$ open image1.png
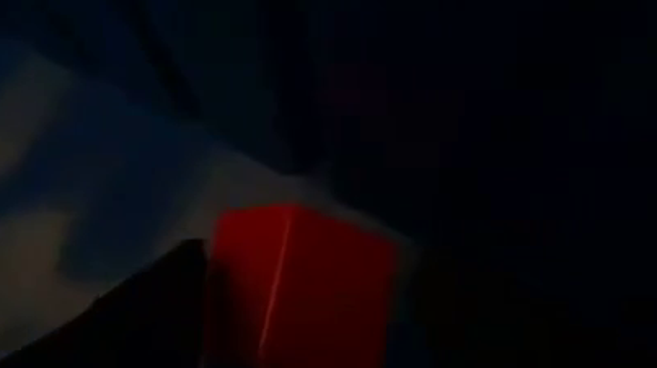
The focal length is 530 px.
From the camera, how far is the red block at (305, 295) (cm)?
approx. 9.4 centimeters
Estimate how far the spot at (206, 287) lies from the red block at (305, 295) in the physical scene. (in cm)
approx. 2.1 centimeters
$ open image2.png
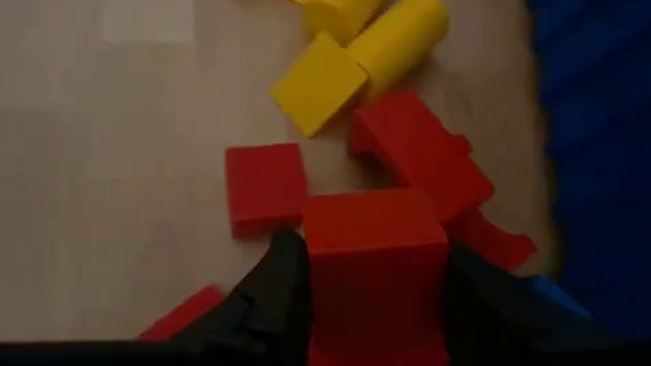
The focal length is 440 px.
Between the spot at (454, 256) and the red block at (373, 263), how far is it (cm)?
approx. 1.7 centimeters
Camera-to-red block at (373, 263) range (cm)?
approx. 9.6 centimeters
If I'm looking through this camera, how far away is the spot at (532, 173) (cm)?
approx. 23.7 centimeters
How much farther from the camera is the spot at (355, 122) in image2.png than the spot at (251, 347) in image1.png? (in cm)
10.1 centimeters
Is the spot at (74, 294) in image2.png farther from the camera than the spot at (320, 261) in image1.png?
yes
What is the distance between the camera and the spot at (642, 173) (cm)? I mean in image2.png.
approx. 17.1 centimeters
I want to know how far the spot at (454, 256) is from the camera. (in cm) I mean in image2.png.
approx. 9.2 centimeters
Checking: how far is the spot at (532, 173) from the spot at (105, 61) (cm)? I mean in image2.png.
approx. 22.3 centimeters
